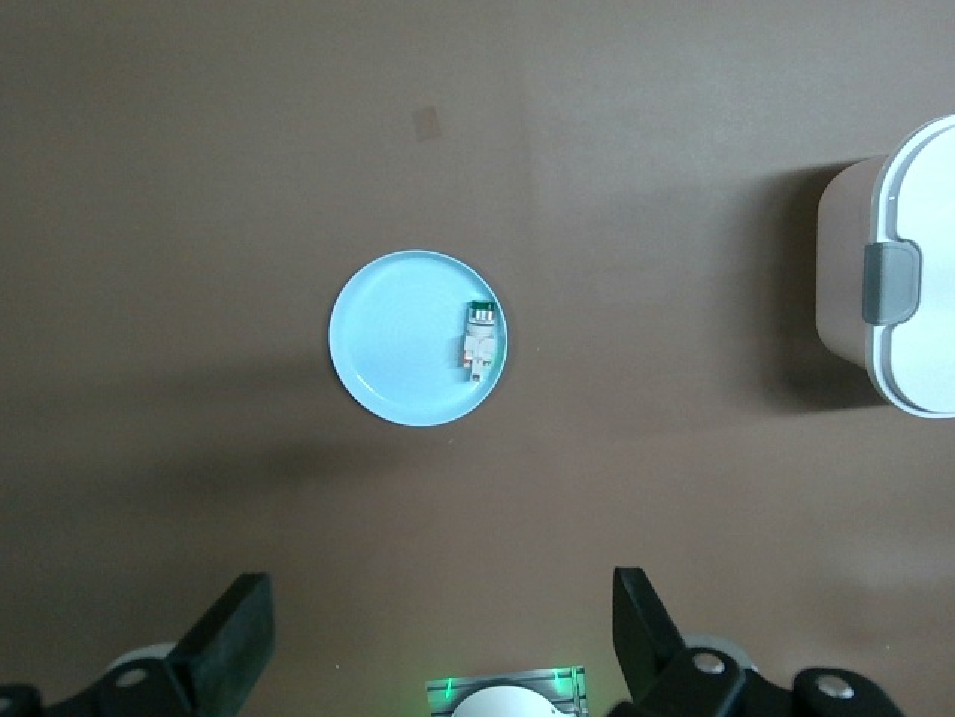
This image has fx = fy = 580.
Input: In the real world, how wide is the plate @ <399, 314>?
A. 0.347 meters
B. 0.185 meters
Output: B
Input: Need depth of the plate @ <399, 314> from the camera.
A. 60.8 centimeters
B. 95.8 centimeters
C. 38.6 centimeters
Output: A
